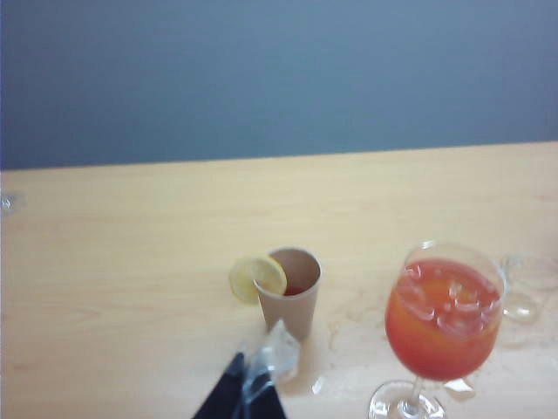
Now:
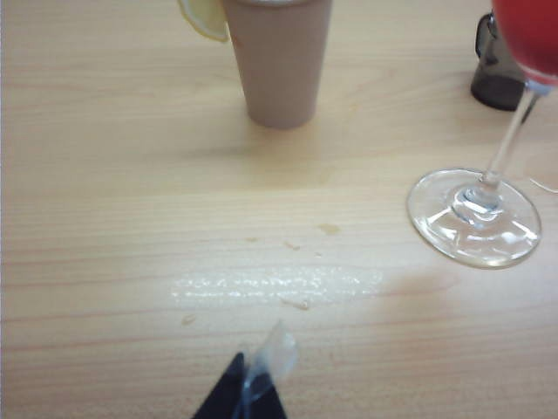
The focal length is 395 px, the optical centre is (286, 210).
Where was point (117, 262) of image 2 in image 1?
out of view
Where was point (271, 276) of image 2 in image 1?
out of view
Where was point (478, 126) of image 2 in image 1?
hidden
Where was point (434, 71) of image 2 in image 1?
[389, 291]
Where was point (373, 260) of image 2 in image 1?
out of view
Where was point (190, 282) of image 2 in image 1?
out of view
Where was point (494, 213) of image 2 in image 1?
out of view
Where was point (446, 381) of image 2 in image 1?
out of view
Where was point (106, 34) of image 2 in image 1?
[170, 256]
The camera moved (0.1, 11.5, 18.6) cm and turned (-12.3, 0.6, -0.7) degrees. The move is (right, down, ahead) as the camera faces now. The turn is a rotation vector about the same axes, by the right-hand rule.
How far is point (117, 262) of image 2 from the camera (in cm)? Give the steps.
Match in image 1: out of view, so can't triangulate
Depth by eye ≈ 22.0 cm
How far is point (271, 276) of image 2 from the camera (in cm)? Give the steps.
Match in image 1: out of view, so can't triangulate
Depth by eye ≈ 21.3 cm
